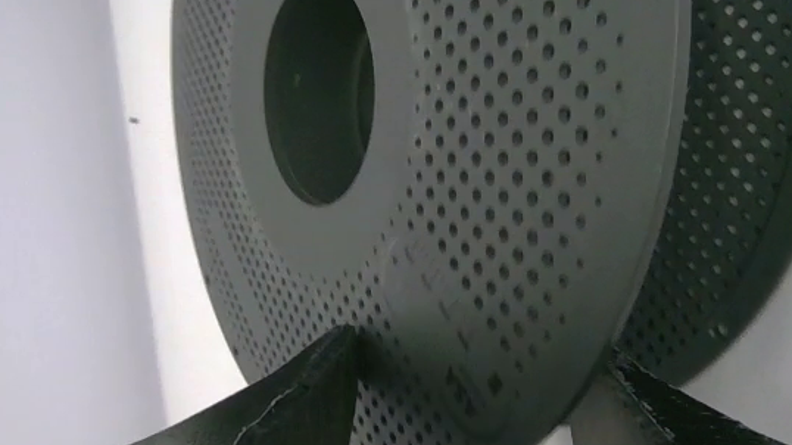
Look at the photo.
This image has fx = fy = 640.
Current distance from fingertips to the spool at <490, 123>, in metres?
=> 0.06 metres
